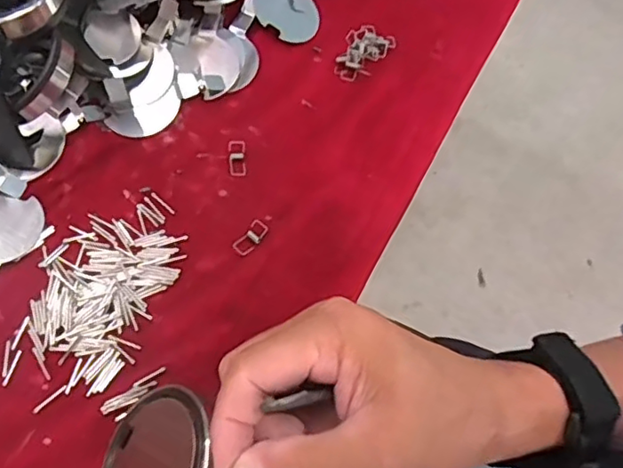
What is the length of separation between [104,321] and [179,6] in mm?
244

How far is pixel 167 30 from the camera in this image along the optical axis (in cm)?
42.0

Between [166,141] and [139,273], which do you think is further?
[166,141]

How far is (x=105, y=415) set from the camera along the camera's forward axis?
12.24 inches

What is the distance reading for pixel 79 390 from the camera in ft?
1.03

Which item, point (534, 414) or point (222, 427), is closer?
point (222, 427)

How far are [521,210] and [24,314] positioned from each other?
1.17 metres

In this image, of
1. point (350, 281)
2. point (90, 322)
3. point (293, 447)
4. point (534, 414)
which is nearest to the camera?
point (293, 447)

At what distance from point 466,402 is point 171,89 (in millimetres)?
278

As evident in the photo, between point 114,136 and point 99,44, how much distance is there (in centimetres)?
7.7

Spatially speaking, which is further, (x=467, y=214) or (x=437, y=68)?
(x=467, y=214)

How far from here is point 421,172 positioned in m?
0.42

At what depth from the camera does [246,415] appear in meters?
0.24

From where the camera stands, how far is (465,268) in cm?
122.2

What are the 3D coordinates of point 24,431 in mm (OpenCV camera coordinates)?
(-150, 104, 299)

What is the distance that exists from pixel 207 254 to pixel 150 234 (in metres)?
0.04

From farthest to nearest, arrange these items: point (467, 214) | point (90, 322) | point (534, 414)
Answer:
point (467, 214)
point (90, 322)
point (534, 414)

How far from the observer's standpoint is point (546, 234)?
51.12 inches

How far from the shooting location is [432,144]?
0.43 meters

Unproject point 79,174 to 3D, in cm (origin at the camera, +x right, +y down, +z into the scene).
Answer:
(-15.2, -3.9, 37.1)

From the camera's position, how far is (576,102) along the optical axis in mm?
1582

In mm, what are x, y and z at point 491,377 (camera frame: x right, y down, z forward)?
(75, 60, 270)

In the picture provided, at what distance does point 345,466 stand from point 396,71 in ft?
1.01
